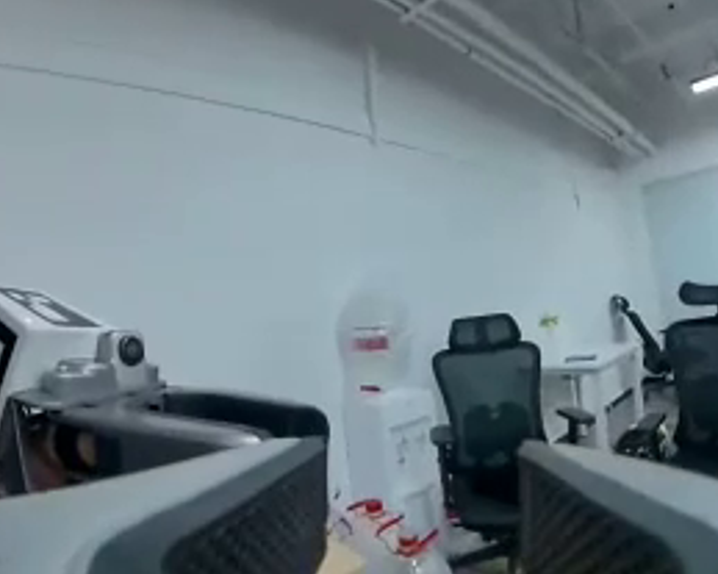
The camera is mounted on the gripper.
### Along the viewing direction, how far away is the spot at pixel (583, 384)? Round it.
323 cm

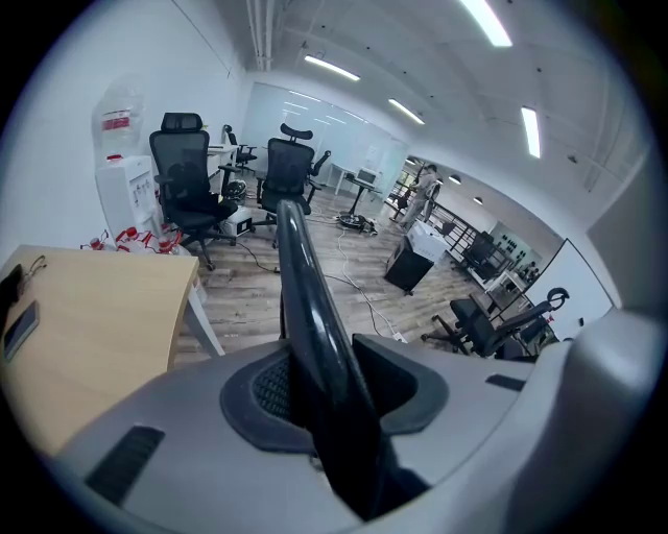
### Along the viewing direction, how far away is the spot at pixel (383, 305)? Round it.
155 cm

